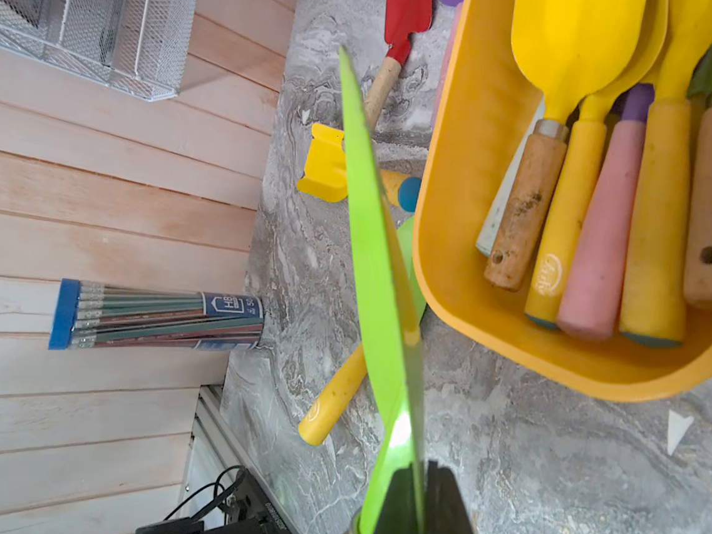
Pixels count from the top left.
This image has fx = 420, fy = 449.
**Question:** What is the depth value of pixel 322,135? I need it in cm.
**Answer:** Pixel 322,135 has a depth from the camera of 45.1 centimetres.

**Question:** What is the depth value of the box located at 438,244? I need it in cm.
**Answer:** The box located at 438,244 has a depth from the camera of 24.0 centimetres.

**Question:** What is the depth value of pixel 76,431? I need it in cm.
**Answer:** Pixel 76,431 has a depth from the camera of 65.3 centimetres.

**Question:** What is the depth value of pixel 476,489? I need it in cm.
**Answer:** Pixel 476,489 has a depth from the camera of 26.3 centimetres.

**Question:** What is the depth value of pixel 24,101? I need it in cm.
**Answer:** Pixel 24,101 has a depth from the camera of 56.8 centimetres.

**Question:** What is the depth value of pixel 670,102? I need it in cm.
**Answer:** Pixel 670,102 has a depth from the camera of 16.2 centimetres.

